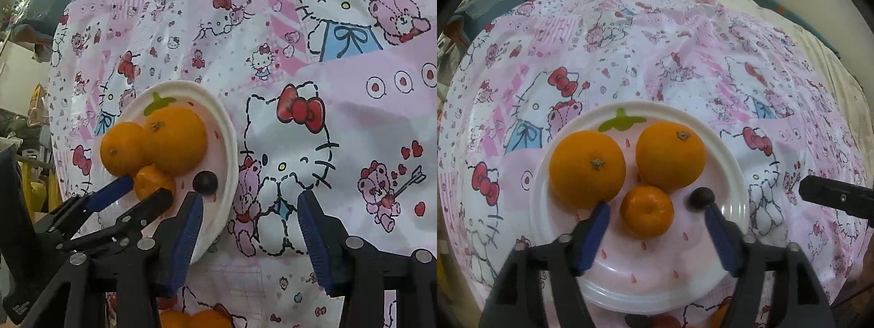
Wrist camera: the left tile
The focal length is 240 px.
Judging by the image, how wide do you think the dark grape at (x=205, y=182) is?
0.024 m
